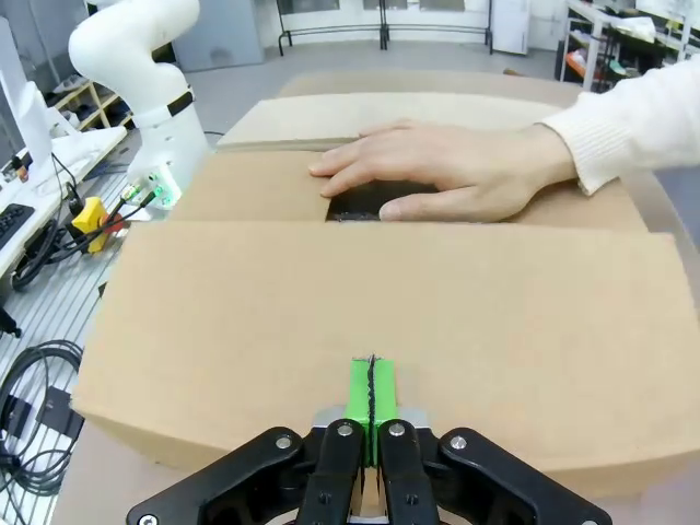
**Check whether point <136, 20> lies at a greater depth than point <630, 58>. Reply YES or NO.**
NO

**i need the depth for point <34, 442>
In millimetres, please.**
about 396 millimetres

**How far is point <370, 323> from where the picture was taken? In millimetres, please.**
about 175 millimetres

